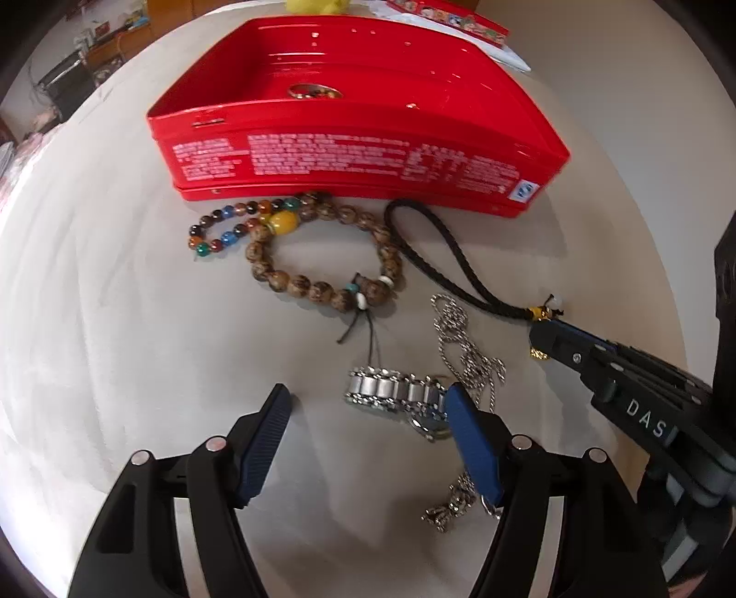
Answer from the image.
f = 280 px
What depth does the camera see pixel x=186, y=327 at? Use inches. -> Approximately 4.8 inches
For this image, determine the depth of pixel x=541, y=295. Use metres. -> Approximately 0.164 metres
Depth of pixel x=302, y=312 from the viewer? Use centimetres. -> Approximately 13.5 centimetres
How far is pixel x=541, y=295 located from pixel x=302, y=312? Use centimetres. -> Approximately 15.2 centimetres
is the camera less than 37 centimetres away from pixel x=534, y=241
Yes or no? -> Yes
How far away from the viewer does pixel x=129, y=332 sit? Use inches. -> Approximately 4.5 inches
